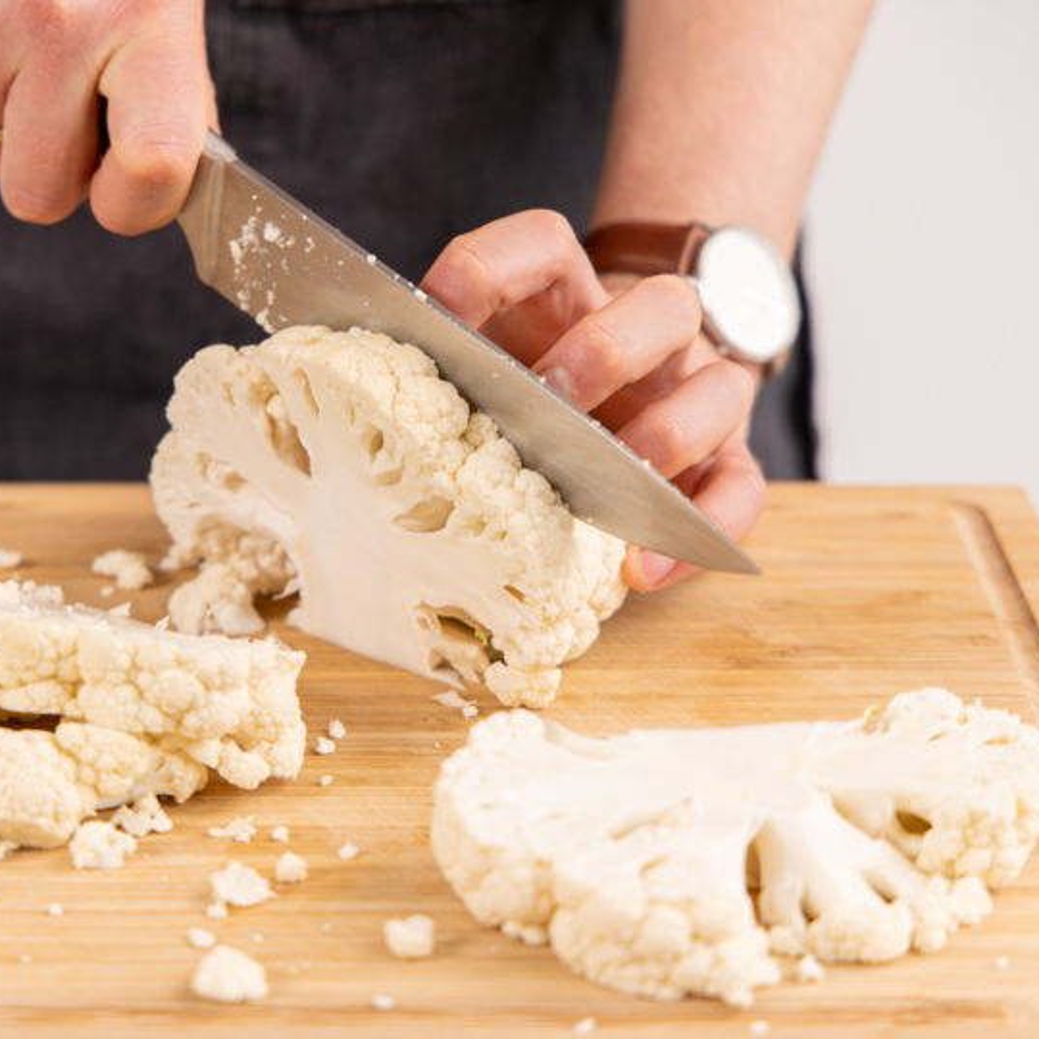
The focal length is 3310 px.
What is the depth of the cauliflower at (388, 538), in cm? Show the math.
Endpoints: (176, 374), (600, 622)
Real size: about 14.1 cm
Apparent size = sqrt((600 - 176)^2 + (622 - 374)^2) = 491 px
Depth = focal length * real size / apparent size = 3310 * 14.1 / 491 = 95.1 cm
